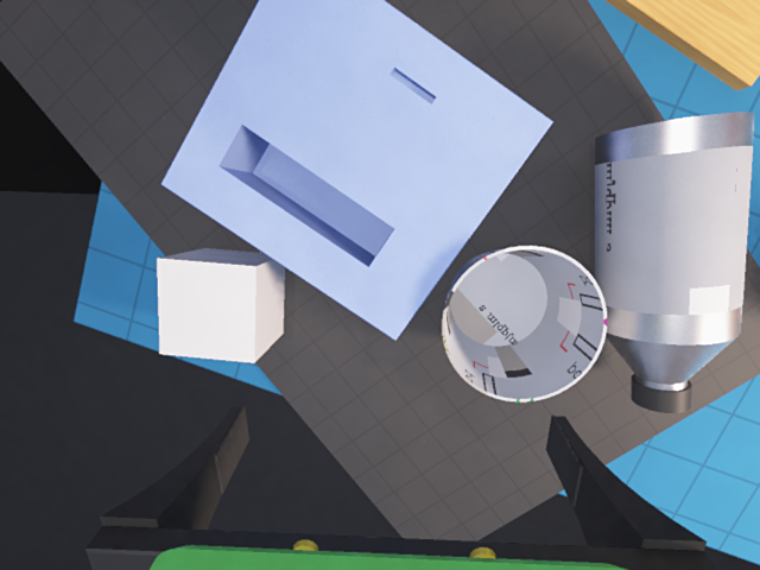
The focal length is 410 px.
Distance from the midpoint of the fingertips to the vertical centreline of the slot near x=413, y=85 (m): 0.129 m
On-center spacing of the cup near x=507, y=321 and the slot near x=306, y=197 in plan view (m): 0.132 m
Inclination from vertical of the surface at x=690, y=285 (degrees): 78°
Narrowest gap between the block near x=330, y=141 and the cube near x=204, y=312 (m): 0.009 m
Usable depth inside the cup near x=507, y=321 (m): 0.061 m
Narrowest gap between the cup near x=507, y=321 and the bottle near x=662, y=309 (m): 0.013 m
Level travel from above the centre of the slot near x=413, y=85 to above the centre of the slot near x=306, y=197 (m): 0.077 m
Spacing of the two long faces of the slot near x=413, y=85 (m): 0.004 m
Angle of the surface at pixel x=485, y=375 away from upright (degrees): 8°
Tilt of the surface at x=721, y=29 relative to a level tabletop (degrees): 0°
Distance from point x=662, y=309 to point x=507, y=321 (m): 0.090 m
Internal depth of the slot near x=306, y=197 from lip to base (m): 0.049 m
